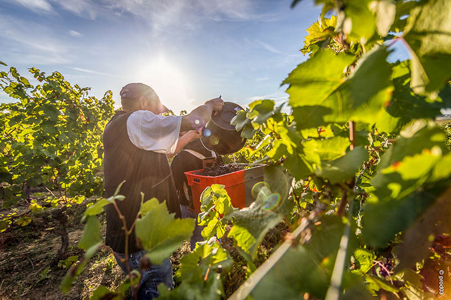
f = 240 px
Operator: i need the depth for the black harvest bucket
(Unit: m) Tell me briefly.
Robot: About 1.30 m.
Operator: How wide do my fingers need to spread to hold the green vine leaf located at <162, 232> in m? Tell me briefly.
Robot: 0.11 m
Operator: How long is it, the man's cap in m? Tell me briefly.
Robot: Around 0.31 m, longest side.
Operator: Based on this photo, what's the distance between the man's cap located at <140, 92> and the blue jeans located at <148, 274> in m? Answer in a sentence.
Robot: I'd say 1.01 m.
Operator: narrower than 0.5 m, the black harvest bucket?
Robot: yes
